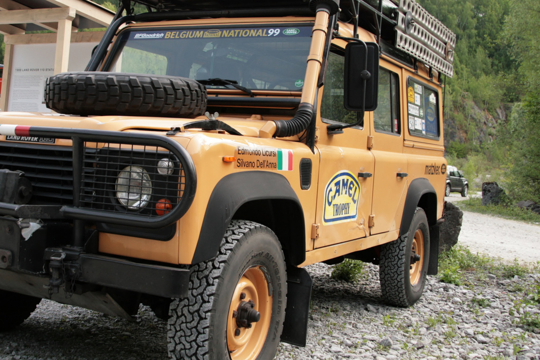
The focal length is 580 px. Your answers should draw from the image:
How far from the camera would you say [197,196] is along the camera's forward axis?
2.60 meters

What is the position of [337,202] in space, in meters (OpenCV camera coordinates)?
(0.45, 0.15, 3.98)

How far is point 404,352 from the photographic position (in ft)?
13.9

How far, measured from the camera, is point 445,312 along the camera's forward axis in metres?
5.58

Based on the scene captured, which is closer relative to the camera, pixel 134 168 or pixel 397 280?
pixel 134 168

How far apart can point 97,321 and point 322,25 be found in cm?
274

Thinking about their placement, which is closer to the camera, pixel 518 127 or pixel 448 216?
pixel 448 216

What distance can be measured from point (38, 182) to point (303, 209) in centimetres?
150

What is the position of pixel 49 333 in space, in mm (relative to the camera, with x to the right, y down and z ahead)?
(-1547, 1079, 4024)

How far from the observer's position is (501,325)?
5182 millimetres

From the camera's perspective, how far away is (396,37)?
5.24 meters

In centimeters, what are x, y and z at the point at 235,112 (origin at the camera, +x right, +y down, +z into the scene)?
(-23, -45, 387)

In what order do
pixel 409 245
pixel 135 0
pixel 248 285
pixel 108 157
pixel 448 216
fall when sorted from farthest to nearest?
pixel 448 216
pixel 409 245
pixel 135 0
pixel 248 285
pixel 108 157

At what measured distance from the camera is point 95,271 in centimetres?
262

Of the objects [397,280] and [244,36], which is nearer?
[244,36]

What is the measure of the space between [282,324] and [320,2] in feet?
6.81

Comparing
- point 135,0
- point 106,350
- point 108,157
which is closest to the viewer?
point 108,157

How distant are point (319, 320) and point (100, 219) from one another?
109 inches

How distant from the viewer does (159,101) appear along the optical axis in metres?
3.16

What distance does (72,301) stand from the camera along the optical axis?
2.87 metres

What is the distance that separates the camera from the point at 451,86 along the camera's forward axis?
77462 mm

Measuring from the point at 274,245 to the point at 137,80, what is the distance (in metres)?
1.18

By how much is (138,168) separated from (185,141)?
31 centimetres
